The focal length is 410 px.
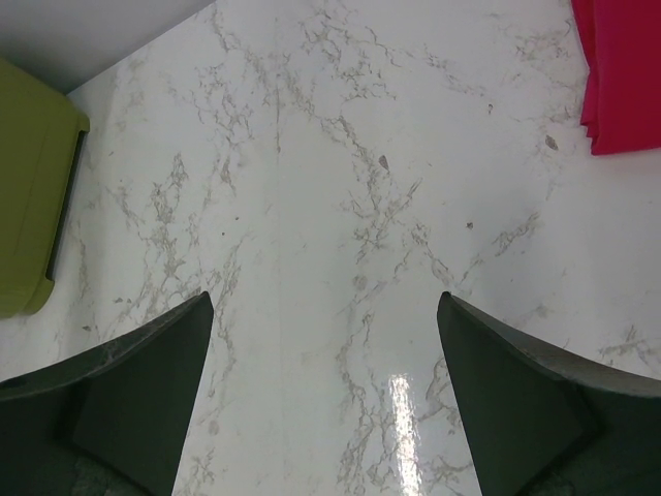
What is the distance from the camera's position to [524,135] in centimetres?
29.6

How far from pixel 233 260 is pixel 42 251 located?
0.334 metres

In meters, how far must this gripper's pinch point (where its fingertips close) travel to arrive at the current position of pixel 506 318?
0.176

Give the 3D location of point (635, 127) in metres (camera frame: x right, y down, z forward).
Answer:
(0.184, -0.073, 0.239)

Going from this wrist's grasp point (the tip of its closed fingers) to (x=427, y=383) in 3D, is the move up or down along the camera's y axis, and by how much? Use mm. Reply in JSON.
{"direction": "down", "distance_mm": 76}

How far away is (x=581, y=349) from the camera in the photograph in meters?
0.247

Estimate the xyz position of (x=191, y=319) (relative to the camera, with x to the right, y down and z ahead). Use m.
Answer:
(-0.044, 0.023, 0.129)

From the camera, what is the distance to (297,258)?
14.55 inches

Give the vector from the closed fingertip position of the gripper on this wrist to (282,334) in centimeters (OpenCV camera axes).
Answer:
(-3.9, 5.5, 20.9)

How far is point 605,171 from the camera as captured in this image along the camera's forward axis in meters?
0.264

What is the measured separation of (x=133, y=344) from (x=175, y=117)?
0.491 meters

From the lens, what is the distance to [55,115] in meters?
0.577

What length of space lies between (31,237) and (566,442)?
64.7 centimetres

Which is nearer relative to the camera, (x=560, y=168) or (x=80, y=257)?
(x=560, y=168)

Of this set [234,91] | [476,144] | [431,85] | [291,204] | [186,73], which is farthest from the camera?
[186,73]

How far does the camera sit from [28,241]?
0.535m

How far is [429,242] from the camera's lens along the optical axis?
1.025ft

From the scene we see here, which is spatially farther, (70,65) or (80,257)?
(70,65)

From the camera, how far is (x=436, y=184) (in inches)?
12.65

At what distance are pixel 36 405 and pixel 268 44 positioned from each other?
18.97 inches

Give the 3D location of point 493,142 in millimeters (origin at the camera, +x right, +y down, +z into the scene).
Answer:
(126, -81, 306)

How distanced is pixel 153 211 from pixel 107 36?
31.2cm

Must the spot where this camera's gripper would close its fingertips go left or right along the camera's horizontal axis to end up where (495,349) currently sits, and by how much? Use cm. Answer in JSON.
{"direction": "right", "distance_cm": 4.3}

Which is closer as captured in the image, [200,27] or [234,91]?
[234,91]

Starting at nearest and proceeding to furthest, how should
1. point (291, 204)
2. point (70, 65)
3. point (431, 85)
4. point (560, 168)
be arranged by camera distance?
point (560, 168) → point (431, 85) → point (291, 204) → point (70, 65)

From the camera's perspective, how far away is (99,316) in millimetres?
496

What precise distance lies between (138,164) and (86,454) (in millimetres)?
529
